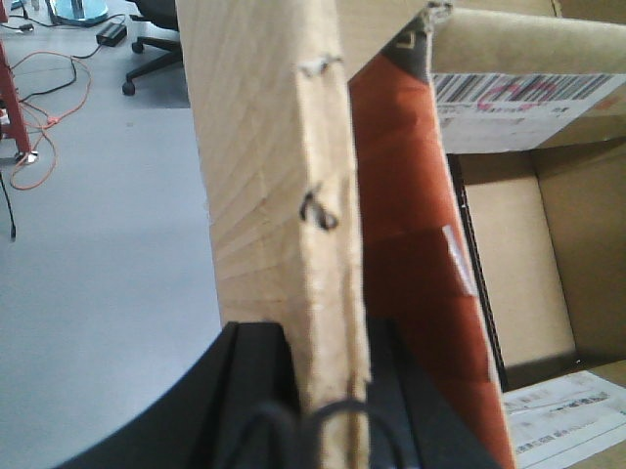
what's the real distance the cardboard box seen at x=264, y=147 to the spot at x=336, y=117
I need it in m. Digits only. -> 0.029
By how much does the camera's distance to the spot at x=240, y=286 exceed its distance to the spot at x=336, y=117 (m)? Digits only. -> 0.068
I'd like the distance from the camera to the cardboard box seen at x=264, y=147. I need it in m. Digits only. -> 0.118
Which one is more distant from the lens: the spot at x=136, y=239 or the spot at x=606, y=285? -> spot at x=136, y=239
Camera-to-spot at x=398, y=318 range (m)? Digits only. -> 0.158
